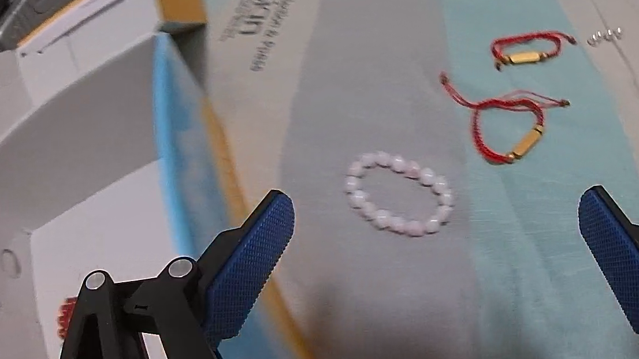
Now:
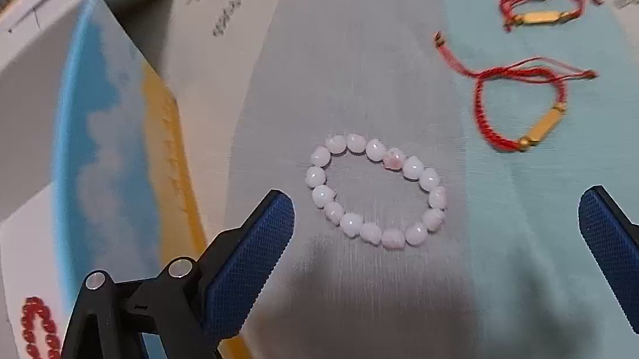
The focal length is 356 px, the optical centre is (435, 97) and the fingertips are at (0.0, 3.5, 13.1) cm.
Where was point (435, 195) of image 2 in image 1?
[445, 196]
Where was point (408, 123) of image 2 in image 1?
[422, 142]
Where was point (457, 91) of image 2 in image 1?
[459, 118]
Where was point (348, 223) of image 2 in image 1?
[380, 218]
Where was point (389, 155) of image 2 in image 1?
[408, 167]
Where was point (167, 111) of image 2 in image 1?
[219, 133]
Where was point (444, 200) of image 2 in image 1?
[452, 199]
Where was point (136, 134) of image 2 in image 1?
[204, 151]
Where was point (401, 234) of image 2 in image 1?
[421, 224]
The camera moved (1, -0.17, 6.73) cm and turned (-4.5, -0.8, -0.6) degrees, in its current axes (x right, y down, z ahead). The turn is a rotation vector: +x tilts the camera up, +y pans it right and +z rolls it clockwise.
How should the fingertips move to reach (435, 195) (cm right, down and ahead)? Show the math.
Same point in image 1: (445, 196)
Lens distortion: small
With the camera's turn undone = (445, 196) rotated by (4.5, 0.8, 0.6) degrees = (449, 167)
Parallax in y = 167 - 195 = -28 px
Pixels from centre = 167 - 97 = 70 px
Depth = (focal length · move down - pixels from centre · move ahead) / parallax = (356 · (-0.17) - 70 · 6.73) / (-28) = (-60.52 - 471.1) / (-28) = -531.62 / (-28) = 19.0 cm
Right of the camera ≈ 0.0 cm
Down from the camera ≈ 5.4 cm
Offset = (right, down, depth) - fingertips = (0.0, 5.4, 19.0) - (0.0, 3.5, 13.1) = (0.0, 1.9, 5.9) cm
Would the fingertips close on that exact spot? no
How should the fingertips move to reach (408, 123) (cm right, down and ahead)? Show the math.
Same point in image 1: (422, 142)
Lens distortion: small
With the camera's turn undone = (422, 142) rotated by (4.5, 0.8, 0.6) degrees = (427, 114)
Parallax in x = 427 - 408 = 19 px
Pixels from centre = 427 - 435 = -8 px
Depth = (focal length · move right - pixels from centre · move ahead) / parallax = (356 · 1 - (-8) · 6.73) / 19 = (356 - (-53.84)) / 19 = 409.84 / 19 = 21.6 cm
Right of the camera = (x - centre x) · depth / focal length = (408 - 435) · 21.6 / 356 = -1.6 cm
Down from the camera = (y - centre y) · depth / focal length = (123 - 97) · 21.6 / 356 = 1.6 cm
Offset = (right, down, depth) - fingertips = (-1.6, 1.6, 21.6) - (0.0, 3.5, 13.1) = (-1.6, -1.9, 8.5) cm
Would the fingertips close on that exact spot? no
